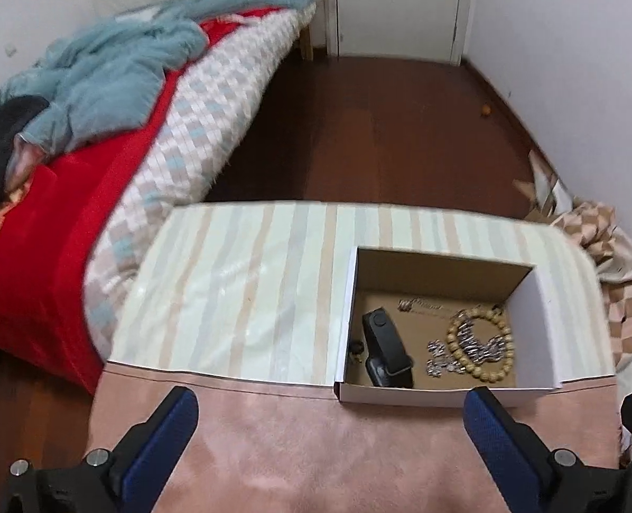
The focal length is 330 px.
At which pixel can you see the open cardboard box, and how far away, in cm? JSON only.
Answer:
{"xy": [541, 328], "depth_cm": 22.8}

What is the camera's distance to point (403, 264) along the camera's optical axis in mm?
286

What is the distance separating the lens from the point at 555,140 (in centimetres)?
99.5

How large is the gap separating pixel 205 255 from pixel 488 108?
1654 millimetres

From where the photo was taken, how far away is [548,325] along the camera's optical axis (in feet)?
0.71

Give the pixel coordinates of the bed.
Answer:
(36, 264)

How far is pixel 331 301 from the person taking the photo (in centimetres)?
32.6

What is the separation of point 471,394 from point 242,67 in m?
0.87

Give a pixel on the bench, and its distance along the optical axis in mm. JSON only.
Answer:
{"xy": [327, 491], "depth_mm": 218}

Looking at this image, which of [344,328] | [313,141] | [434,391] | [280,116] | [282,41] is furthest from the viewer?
[280,116]

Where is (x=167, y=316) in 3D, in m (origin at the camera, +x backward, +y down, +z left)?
(-0.326, 0.063, 0.165)

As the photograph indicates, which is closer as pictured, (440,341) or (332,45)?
(440,341)

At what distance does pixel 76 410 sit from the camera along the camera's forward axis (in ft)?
2.14

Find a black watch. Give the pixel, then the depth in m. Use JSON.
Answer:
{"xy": [388, 351], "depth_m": 0.240}

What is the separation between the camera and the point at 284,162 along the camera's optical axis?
1188mm

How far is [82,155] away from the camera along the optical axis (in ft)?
1.57

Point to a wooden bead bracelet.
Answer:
(480, 340)

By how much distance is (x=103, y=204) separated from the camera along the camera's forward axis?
379mm

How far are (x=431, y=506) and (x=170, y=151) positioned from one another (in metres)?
0.59

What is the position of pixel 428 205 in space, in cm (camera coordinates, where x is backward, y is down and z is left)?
(-102.5, -17.7, -37.2)

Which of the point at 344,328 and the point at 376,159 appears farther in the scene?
the point at 376,159

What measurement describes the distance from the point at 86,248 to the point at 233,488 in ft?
1.07
